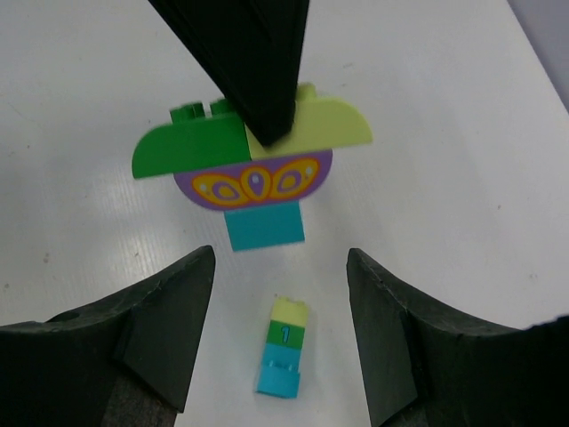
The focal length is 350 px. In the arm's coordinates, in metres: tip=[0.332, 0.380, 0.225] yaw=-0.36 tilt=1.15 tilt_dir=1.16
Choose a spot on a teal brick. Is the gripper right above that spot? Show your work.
Teal brick: at (264, 227)
Spot straight below the gripper: (264, 285)
Error right in the image ~ -0.007 m
Error up in the image ~ 0.010 m
Image right, in the arm's axes = (cos(yaw), sin(yaw)) = (cos(-0.36), sin(-0.36)) = (0.936, -0.352)
Image up, in the arm's axes = (-sin(yaw), cos(yaw)) = (0.352, 0.936)
Move = error right * image right + error up * image up = -0.007 * (0.936, -0.352) + 0.010 * (0.352, 0.936) = (-0.003, 0.012) m
Target = tip + move = (0.332, 0.380) + (-0.003, 0.012) = (0.329, 0.392) m
Length of the move = sqrt((-0.003)**2 + 0.012**2) = 0.012 m
Lined up (within 0.02 m)? 0.012 < 0.02, so yes
